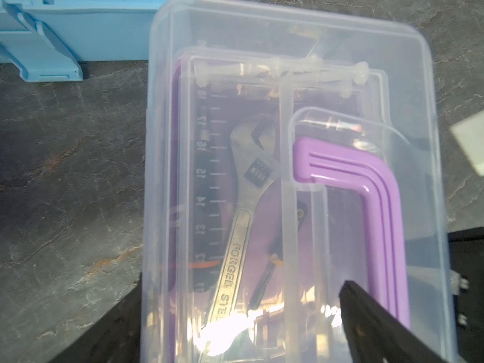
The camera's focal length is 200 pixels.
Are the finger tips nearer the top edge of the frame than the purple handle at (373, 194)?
no
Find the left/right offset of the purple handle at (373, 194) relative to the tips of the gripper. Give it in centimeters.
5.5 cm right
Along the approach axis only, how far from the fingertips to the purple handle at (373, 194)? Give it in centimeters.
about 1.1 cm
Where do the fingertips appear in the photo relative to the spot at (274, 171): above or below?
below
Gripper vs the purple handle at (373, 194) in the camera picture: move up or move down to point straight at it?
up
